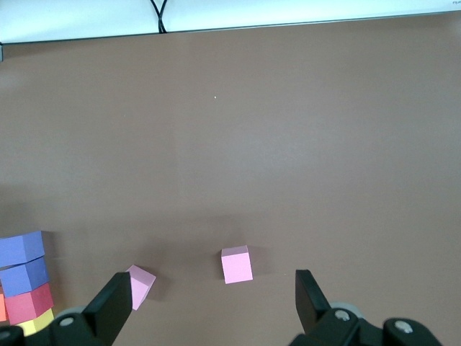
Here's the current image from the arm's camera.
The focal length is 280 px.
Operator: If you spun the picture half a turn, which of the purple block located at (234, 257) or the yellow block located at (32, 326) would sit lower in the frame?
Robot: the purple block
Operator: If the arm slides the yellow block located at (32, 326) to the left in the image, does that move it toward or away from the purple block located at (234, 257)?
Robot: away from
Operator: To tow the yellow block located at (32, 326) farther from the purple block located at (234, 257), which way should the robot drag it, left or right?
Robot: left
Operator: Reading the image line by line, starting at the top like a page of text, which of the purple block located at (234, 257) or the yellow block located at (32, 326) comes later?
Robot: the yellow block
